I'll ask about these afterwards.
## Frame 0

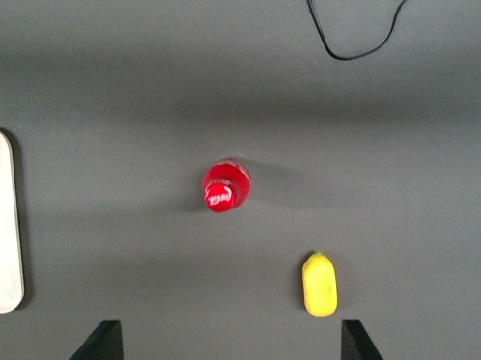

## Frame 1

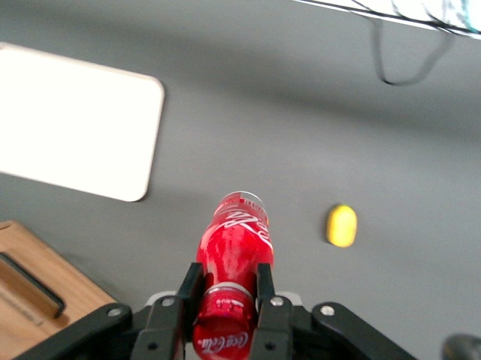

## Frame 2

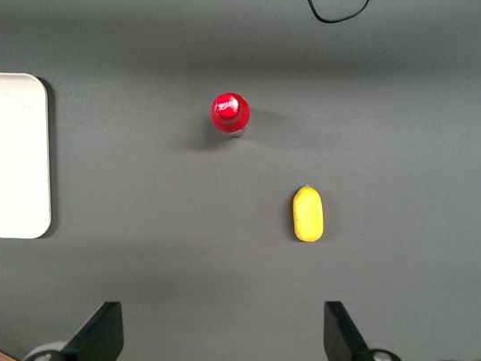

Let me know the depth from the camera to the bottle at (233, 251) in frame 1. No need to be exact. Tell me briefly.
Somewhere near 0.16m.
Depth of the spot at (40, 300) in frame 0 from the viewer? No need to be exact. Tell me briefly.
0.54m, roughly.
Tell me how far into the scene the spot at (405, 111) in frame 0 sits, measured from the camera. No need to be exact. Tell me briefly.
0.50m or so.
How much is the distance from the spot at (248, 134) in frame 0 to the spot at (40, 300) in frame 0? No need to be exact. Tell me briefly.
approx 0.39m
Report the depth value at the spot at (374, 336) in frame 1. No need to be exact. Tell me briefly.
Maybe 0.09m.
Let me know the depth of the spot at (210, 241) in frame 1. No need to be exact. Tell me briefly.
The camera is 0.18m from the spot at (210, 241) in frame 1.
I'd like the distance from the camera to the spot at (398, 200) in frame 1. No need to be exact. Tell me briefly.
It's 0.61m away.
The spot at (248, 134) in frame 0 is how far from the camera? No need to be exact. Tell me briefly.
Somewhere near 0.51m.
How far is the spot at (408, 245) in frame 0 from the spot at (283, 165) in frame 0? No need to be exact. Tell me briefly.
That's roughly 0.21m.
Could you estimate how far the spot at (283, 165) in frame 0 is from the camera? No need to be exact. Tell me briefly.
Its depth is about 0.51m.
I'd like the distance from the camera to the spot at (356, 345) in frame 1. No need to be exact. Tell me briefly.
About 0.08m from the camera.
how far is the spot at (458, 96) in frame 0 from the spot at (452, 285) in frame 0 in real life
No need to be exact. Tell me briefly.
Somewhere around 0.27m.
